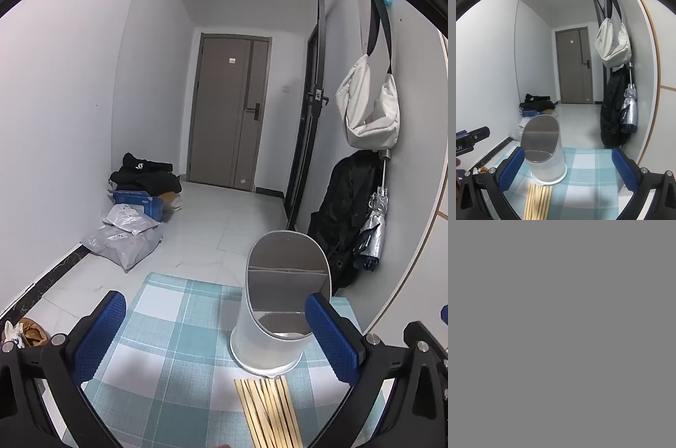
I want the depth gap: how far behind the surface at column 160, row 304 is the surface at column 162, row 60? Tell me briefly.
Looks like 1080 millimeters.
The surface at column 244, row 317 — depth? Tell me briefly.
Approximately 228 millimeters.
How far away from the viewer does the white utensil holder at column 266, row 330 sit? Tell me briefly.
I'd say 204 millimeters.
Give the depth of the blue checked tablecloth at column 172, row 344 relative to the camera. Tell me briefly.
Somewhere near 276 millimeters.
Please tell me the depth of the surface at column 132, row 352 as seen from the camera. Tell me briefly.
It's about 246 millimeters away.
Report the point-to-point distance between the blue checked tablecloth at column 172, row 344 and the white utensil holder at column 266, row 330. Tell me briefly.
The distance is about 157 millimeters.
